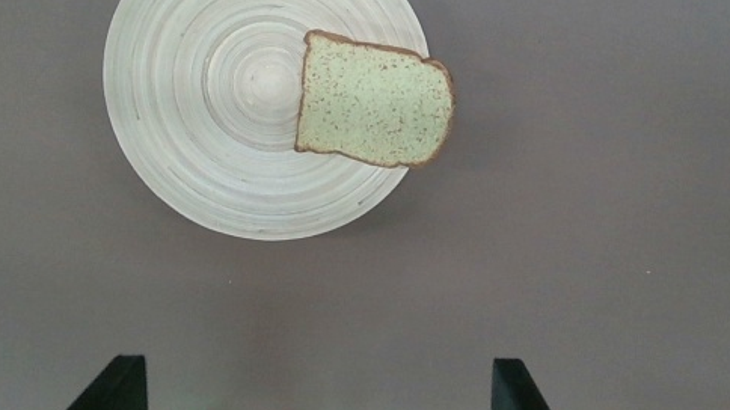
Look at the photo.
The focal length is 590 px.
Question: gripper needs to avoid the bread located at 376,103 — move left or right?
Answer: Left

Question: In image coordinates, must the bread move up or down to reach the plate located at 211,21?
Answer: Up

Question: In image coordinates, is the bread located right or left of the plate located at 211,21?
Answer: Right

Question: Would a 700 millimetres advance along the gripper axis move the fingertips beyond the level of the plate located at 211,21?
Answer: Yes

